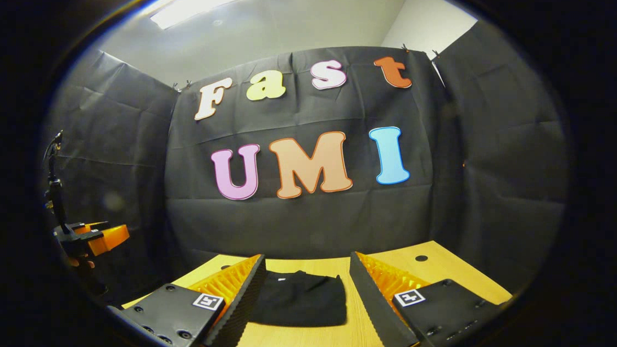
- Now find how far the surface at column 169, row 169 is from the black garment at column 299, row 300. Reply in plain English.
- I'd say 1090mm.
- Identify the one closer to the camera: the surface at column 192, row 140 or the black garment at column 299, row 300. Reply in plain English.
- The black garment at column 299, row 300 is closer.
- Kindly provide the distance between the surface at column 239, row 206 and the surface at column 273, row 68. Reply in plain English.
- Somewhere around 923mm.
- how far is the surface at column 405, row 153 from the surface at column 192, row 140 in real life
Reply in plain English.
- Just about 1174mm.
